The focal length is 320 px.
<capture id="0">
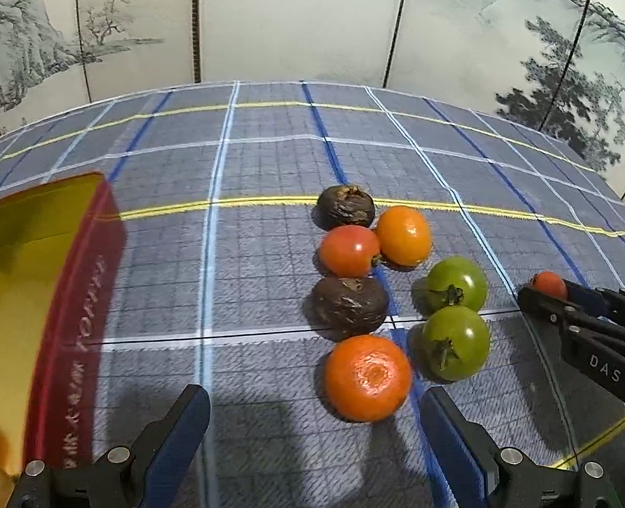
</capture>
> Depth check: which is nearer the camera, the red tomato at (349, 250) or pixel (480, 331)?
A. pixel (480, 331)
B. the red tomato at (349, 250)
A
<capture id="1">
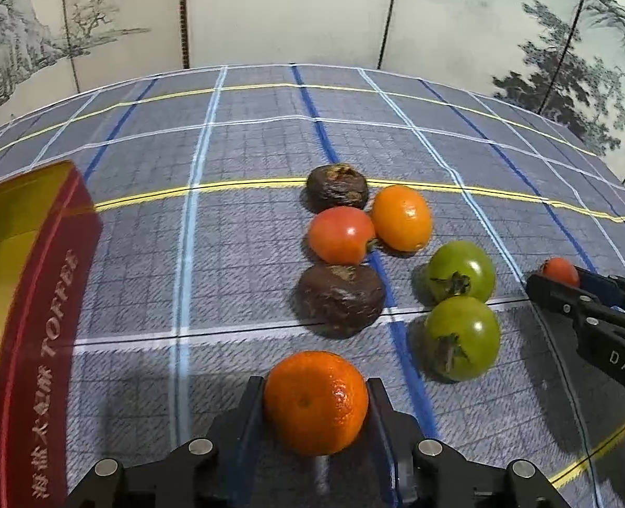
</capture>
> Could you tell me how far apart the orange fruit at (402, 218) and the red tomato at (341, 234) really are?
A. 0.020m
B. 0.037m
B
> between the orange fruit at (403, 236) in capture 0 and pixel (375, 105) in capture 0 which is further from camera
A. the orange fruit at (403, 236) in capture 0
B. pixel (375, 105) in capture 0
B
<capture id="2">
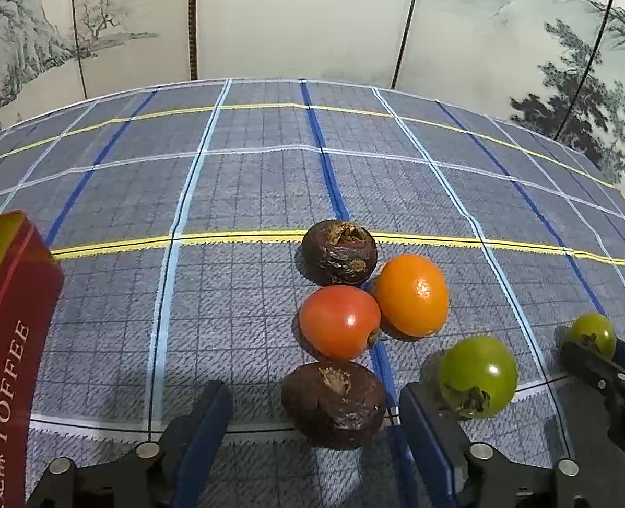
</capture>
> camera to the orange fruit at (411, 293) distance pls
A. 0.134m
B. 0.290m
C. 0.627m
A
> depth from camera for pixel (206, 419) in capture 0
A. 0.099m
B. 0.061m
A
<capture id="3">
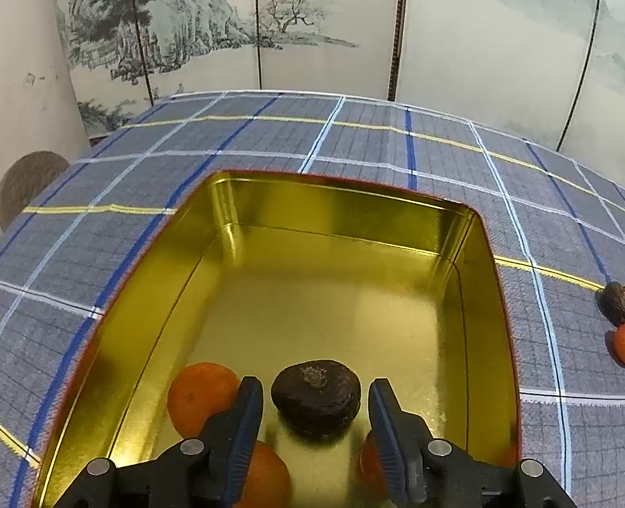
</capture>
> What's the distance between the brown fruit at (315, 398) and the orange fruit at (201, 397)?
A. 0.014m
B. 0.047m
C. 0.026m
B
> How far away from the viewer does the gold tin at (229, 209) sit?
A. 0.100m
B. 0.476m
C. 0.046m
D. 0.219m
D
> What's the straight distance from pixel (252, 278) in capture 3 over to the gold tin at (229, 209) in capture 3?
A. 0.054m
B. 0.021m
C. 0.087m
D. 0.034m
A
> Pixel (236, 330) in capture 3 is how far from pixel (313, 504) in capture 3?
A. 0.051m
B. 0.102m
B
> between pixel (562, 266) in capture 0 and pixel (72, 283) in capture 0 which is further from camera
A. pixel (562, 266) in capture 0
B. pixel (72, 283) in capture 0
A
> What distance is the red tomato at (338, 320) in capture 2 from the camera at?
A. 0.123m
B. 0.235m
A
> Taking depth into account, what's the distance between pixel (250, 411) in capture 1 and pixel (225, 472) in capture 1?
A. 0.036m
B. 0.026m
B
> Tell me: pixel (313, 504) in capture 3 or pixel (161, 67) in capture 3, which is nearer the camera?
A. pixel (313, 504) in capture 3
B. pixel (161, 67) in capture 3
A
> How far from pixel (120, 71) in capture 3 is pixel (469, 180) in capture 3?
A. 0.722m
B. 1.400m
B
